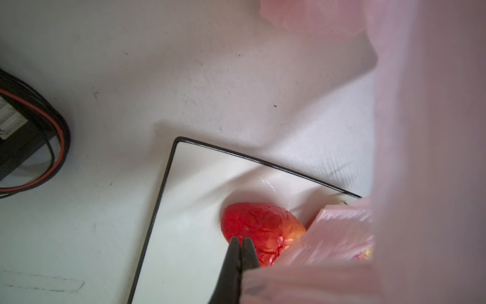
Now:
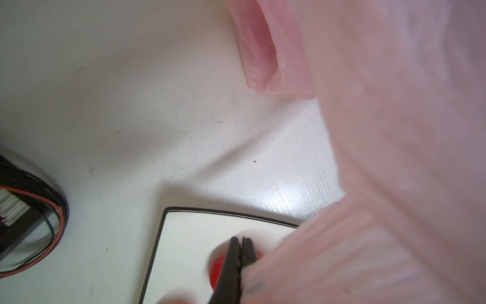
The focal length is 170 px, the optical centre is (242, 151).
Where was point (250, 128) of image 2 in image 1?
[273, 67]
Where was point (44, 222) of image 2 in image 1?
[45, 145]
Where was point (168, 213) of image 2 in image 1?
[178, 143]
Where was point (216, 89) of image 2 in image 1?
[236, 15]
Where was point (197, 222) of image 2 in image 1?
[210, 161]
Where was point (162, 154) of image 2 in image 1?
[174, 85]
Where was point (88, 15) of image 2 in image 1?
out of view
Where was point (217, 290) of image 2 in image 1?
on the gripper
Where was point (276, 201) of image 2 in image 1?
[295, 154]
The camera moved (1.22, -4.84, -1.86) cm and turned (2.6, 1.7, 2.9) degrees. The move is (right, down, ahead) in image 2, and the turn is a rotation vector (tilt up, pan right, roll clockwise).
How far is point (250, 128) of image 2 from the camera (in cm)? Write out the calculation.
Match in image 1: (273, 67)
Lens distortion: small, but non-square pixels can throw off triangulation
Estimated depth: about 19.4 cm
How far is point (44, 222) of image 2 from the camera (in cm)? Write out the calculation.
Match in image 1: (45, 145)
Lens distortion: small, but non-square pixels can throw off triangulation
Estimated depth: about 15.0 cm
